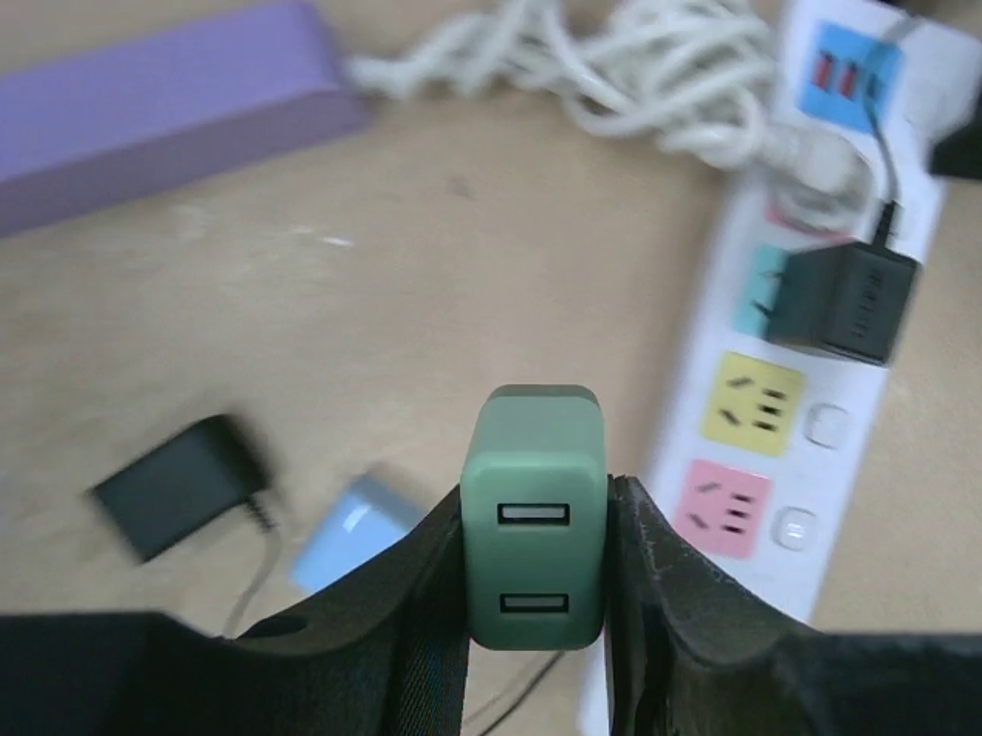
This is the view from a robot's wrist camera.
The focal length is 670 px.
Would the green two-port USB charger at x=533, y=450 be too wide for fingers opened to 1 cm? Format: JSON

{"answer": true}

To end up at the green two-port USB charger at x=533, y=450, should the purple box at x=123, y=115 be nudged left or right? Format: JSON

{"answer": "right"}

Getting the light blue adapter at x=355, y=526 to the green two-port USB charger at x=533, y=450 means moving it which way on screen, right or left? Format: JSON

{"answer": "right"}

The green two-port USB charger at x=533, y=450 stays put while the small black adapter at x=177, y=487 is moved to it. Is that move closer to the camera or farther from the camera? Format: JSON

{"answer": "closer"}

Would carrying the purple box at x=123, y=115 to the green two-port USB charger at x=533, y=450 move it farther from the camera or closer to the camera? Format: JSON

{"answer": "closer"}

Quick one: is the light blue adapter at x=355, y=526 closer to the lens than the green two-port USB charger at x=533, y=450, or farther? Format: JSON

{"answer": "farther"}

